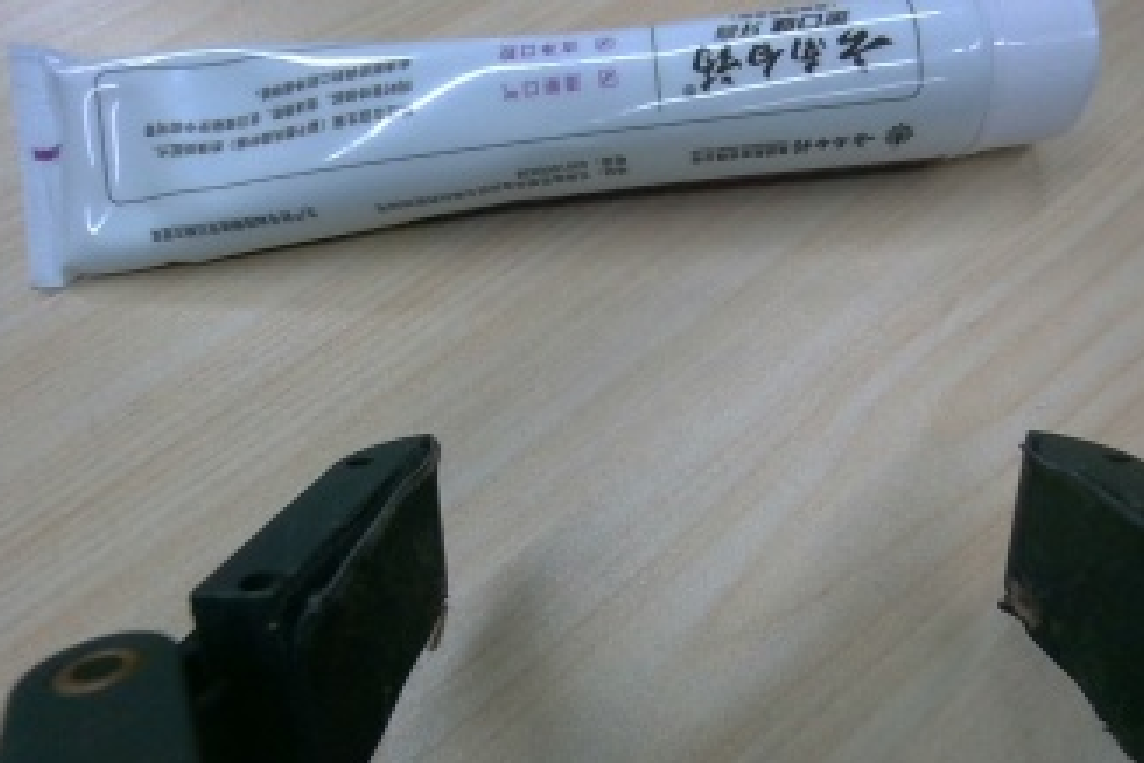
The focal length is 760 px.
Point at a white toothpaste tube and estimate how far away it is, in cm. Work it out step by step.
Pixel: (232, 148)
Opposite edges: (26, 168), (1081, 105)
Apparent span = √((1081 - 26)² + (168 - 105)²) = 1057 px
Physical span ≈ 19.9 cm
Depth = focal length × physical span / apparent span = 760 × 19.9 / 1057 = 14.3 cm
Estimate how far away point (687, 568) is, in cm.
11.6
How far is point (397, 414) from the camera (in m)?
0.130
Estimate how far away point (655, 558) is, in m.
0.117
